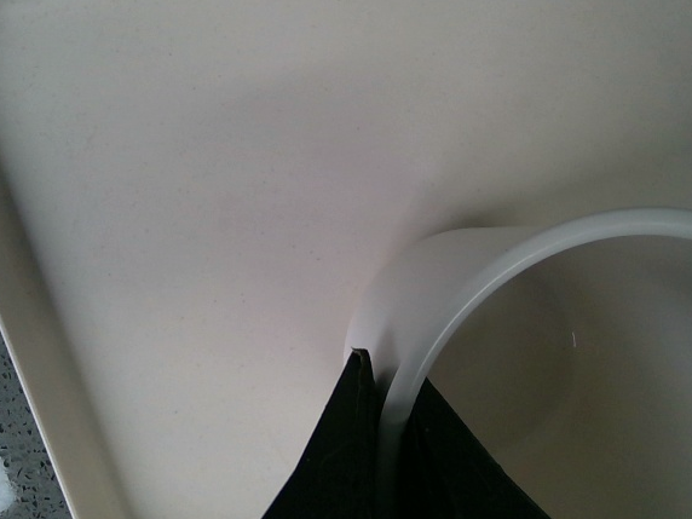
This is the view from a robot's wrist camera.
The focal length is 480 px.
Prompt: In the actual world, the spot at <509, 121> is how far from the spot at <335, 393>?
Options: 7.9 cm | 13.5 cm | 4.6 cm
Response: 13.5 cm

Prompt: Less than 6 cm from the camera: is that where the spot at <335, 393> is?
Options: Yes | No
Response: No

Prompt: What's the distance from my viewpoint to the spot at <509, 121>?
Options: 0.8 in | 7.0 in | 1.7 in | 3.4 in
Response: 7.0 in

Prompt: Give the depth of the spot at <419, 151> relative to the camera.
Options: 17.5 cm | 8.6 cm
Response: 17.5 cm

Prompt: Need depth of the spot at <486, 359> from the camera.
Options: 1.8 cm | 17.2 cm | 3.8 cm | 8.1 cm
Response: 17.2 cm

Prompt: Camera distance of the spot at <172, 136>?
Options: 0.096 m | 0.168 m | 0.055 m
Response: 0.168 m

